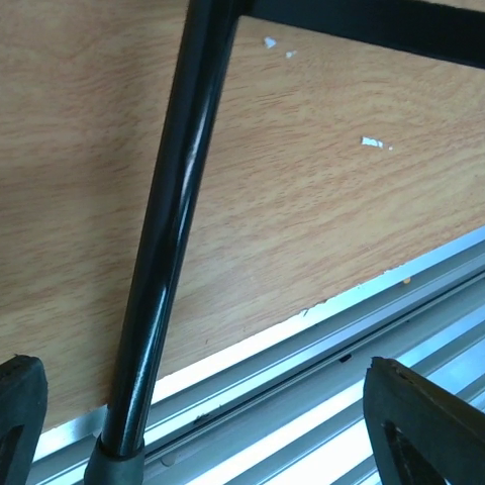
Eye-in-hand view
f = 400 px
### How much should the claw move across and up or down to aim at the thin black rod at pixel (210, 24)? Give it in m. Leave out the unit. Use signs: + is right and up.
0.001, 0.077

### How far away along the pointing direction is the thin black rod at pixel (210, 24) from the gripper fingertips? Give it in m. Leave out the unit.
0.035

